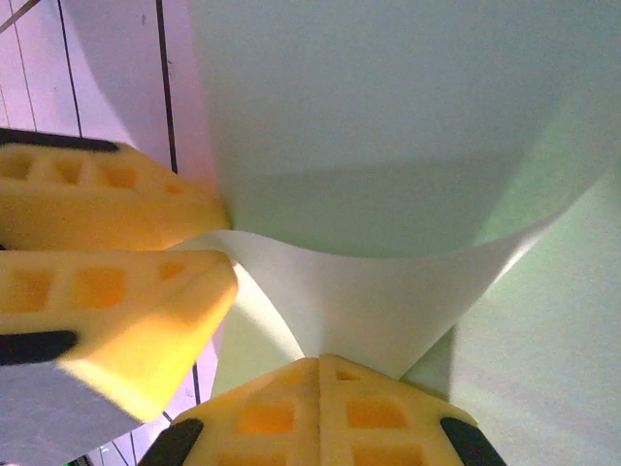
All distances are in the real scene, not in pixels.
The segment joining point <164, 58> and point <198, 148> has a length of 3 centimeters.
The segment joining point <34, 91> and point <383, 382> has a length of 28 centimeters.
Point <130, 420> lies at roughly 8 centimeters from the camera.
The picture puts point <506, 82> at a depth of 5 centimeters.
Point <470, 361> is at a depth of 7 centimeters.
The real-world distance between point <506, 82> and point <130, 420> is approximately 10 centimeters.
When point <198, 148> and point <383, 382> are compared by camera distance, the farther is point <198, 148>.
Relative to the camera, point <34, 91> sits at a depth of 24 centimeters.
